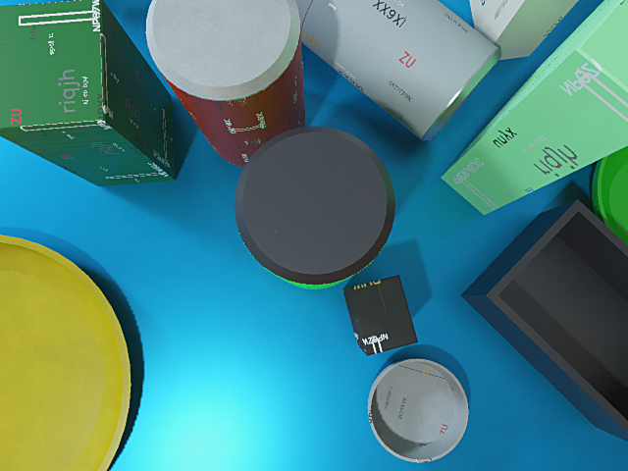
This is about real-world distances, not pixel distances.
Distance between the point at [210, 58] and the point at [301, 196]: 0.070 meters
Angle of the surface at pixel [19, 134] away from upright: 0 degrees
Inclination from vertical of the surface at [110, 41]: 0 degrees
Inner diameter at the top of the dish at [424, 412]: 0.055 meters
